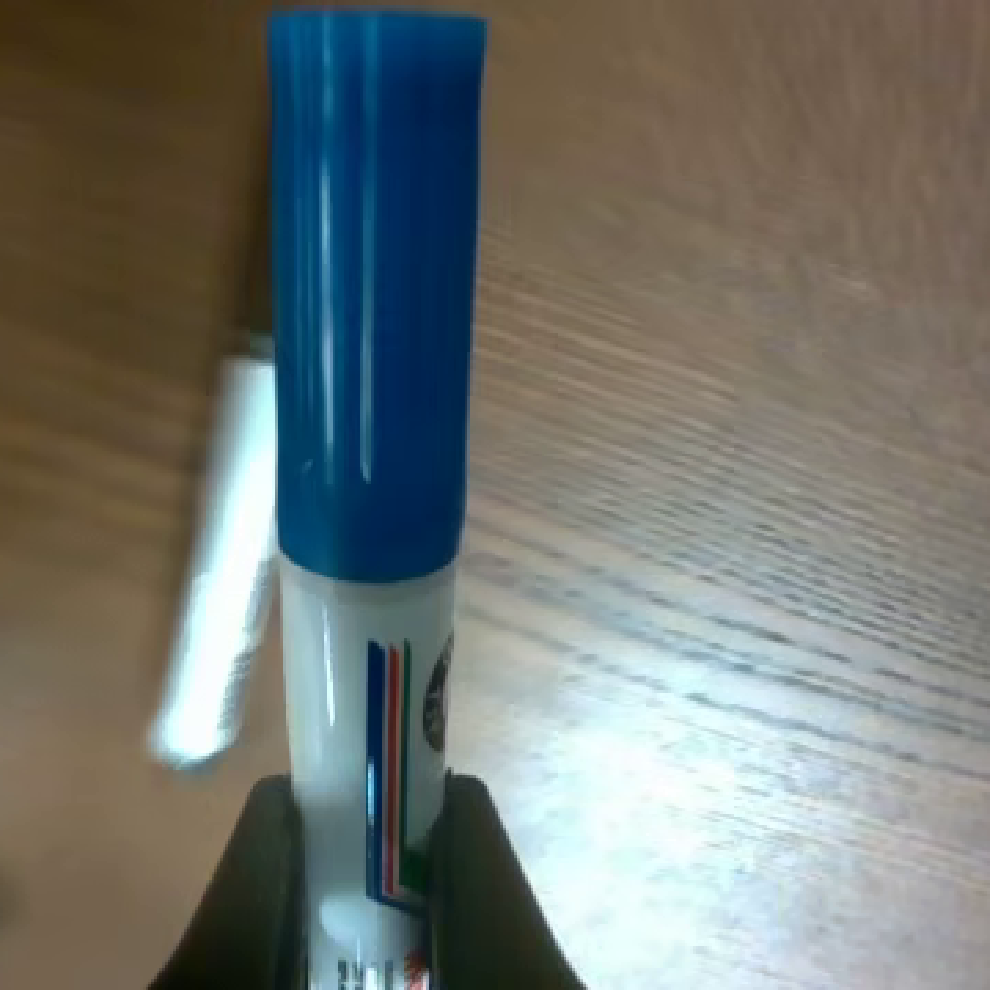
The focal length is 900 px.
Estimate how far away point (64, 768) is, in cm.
22.6
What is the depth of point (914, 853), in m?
0.21
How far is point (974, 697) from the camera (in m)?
0.20
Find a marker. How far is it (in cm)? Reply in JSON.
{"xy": [372, 70], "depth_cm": 5.4}
